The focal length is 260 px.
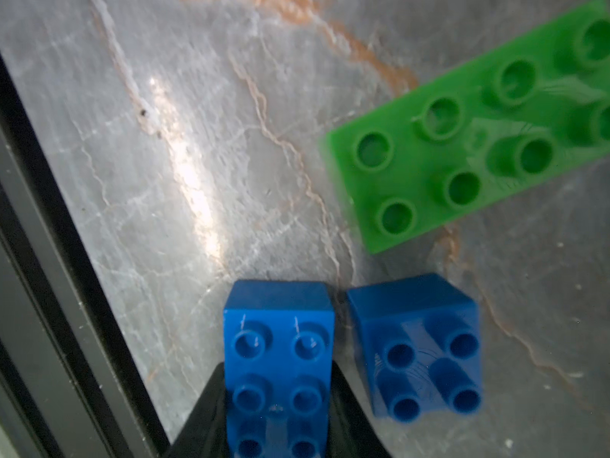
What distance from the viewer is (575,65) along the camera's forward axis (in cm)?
6.4

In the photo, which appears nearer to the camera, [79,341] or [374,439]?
[374,439]

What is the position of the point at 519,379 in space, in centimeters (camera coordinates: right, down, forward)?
(7.8, 5.2, 10.4)

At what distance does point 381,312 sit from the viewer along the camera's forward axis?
0.257 ft

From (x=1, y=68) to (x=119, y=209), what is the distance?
54 millimetres

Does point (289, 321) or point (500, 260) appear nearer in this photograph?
point (289, 321)

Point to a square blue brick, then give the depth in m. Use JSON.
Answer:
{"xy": [416, 344], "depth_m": 0.077}

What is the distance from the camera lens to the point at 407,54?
7.9cm

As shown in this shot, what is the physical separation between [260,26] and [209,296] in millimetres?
83

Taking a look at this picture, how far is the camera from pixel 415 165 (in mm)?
67

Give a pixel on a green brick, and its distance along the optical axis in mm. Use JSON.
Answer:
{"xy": [480, 131], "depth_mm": 66}

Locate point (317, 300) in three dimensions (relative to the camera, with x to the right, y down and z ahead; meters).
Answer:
(0.003, 0.020, 0.079)

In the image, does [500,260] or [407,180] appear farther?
[500,260]

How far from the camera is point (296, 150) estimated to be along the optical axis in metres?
0.082

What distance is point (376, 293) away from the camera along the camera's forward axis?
0.286 feet

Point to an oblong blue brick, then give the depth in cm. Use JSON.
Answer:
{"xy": [279, 357], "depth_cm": 7.4}

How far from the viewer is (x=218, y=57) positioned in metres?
0.074

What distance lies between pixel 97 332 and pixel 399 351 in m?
0.106

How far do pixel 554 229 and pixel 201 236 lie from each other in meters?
0.116

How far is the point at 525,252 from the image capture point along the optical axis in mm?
94
